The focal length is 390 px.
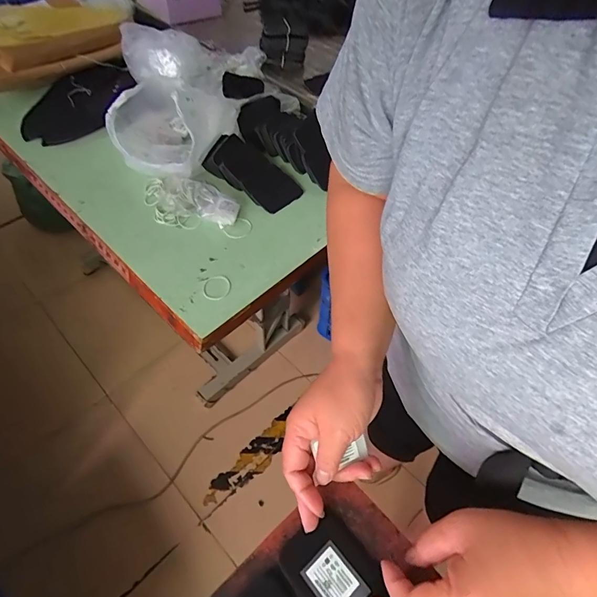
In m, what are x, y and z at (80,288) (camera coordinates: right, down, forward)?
(-0.828, -0.039, 1.499)

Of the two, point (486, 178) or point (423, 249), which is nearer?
point (486, 178)

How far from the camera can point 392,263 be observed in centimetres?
28.5

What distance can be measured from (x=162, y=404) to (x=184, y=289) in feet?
2.355

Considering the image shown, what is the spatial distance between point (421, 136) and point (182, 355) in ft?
3.730

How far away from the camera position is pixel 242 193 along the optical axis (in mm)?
721

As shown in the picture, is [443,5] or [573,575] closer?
[443,5]

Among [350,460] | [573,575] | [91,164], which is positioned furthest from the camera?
[91,164]

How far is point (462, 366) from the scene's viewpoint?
0.252 metres

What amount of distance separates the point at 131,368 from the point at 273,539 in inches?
38.76

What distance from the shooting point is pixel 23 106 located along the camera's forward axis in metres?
1.027

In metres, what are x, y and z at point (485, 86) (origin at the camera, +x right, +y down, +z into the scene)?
(0.093, -0.106, 0.197)

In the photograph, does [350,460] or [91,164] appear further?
[91,164]

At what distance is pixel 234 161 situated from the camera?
734 mm

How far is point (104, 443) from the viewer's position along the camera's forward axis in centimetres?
110.1

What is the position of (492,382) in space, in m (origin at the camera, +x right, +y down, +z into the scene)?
(0.117, 0.050, 0.238)

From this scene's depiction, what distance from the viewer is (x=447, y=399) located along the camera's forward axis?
0.348 m

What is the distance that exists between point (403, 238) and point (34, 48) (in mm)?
1046

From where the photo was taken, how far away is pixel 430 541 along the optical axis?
11.55 inches

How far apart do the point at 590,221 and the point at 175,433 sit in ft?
3.880

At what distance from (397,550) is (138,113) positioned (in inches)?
32.25

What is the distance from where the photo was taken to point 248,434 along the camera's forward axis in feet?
3.893

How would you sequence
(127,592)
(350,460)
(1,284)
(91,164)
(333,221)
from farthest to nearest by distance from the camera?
(1,284)
(127,592)
(91,164)
(333,221)
(350,460)
